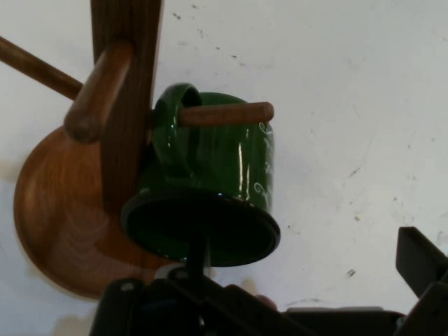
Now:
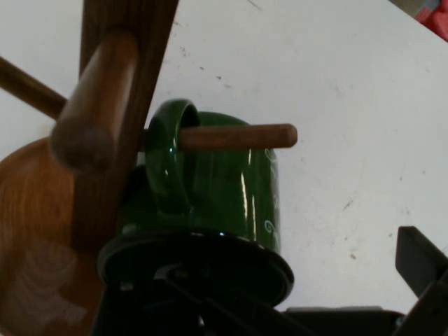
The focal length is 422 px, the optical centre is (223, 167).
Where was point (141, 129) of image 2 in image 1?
[148, 109]
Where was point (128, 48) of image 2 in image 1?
[123, 54]
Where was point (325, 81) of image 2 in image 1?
[338, 55]
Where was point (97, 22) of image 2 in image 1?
[102, 33]
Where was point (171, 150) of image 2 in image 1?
[172, 126]
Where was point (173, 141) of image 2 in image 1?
[174, 118]
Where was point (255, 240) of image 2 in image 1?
[247, 199]
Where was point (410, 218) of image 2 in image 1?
[416, 183]
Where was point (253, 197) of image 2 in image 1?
[248, 164]
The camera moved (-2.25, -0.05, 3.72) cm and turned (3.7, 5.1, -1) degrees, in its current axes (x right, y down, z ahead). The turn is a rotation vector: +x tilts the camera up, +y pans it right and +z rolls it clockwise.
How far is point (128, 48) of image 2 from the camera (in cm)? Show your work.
In image 1: (123, 54)
Lens distortion: small
Without the rotation = (123, 54) rotated by (-3.7, -5.1, 1) degrees = (86, 78)
Disparity in x = 86 - 128 = -42 px
Pixels from centre = 86 - 223 = -137 px
Depth = (focal length * move right - pixels from centre * move ahead) / disparity = (422 * (-2.25) - (-137) * 3.72) / (-42) = (-949.5 - (-509.64)) / (-42) = -439.86 / (-42) = 10.5 cm
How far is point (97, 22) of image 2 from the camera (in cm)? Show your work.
In image 1: (102, 33)
Lens distortion: small
Without the rotation = (102, 33) rotated by (-3.7, -5.1, 1) degrees = (65, 57)
Disparity in y = 57 - 22 = 35 px
Pixels from centre = 57 - 167 = -110 px
Depth = (focal length * move down - pixels from centre * move ahead) / disparity = (422 * (-0.05) - (-110) * 3.72) / 35 = (-21.1 - (-409.2)) / 35 = 388.1 / 35 = 11.1 cm
